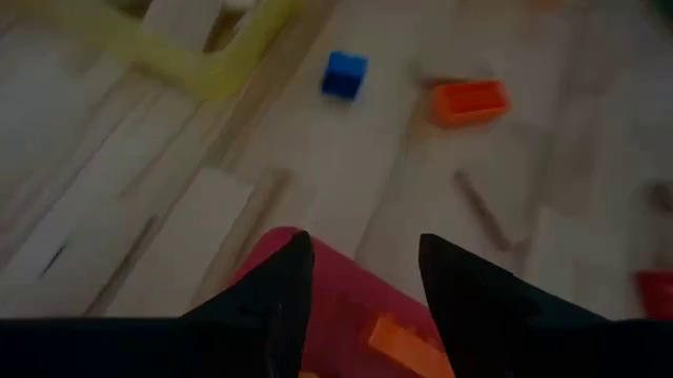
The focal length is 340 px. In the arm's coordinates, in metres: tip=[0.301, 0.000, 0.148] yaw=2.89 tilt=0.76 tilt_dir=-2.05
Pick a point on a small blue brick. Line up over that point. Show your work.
Small blue brick: at (347, 66)
Going straight down, the gripper lands at: (309, 295)
Error right in the picture ≈ 0.019 m
Error up in the picture ≈ 0.174 m
Picture right, in the arm's axes = (cos(yaw), sin(yaw)) = (cos(2.89), sin(2.89)) = (-0.969, 0.249)
Picture up, in the arm's axes = (-sin(yaw), cos(yaw)) = (-0.249, -0.969)
Move = error right · picture right + error up · picture up = 0.019 · (-0.969, 0.249) + 0.174 · (-0.249, -0.969) = (-0.062, -0.164) m
Goal = tip + move = (0.301, 0.000) + (-0.062, -0.164) = (0.239, -0.164) m
Distance to move = √((-0.062)² + (-0.164)²) = 0.175 m
Already lined up (within 0.02 m)? 0.175 ≥ 0.02, so no
